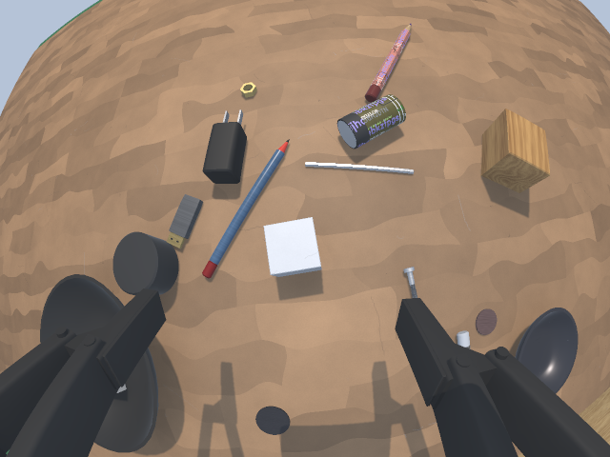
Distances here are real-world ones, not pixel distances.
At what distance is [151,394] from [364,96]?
308 millimetres

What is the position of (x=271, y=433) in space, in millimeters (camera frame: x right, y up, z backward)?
(-25, -153, -155)

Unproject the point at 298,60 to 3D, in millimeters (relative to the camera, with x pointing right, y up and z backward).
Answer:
(-6, 167, -227)

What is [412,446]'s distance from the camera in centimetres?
14.5

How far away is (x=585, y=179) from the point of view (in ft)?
0.585

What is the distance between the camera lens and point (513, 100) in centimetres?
20.4

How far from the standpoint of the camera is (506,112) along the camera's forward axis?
0.152m

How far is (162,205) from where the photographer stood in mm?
202

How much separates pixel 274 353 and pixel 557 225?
0.277 metres

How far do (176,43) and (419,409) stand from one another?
0.460m

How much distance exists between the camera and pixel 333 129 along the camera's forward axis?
206 millimetres

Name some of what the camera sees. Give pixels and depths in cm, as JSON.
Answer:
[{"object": "block", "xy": [292, 248], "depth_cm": 15.6}, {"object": "bolt", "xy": [411, 281], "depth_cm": 17.0}, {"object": "coin", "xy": [273, 420], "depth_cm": 15.8}, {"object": "charger", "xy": [226, 151], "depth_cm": 17.8}, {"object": "cylinder", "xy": [145, 264], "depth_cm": 16.0}, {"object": "plug", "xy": [184, 220], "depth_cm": 19.0}]

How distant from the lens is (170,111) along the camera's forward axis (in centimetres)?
22.5

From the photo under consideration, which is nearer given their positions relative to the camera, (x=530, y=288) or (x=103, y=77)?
(x=530, y=288)

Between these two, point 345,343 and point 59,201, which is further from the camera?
point 59,201

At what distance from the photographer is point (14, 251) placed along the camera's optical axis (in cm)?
21.2

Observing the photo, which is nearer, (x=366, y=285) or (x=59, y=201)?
(x=366, y=285)

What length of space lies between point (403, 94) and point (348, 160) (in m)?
0.091
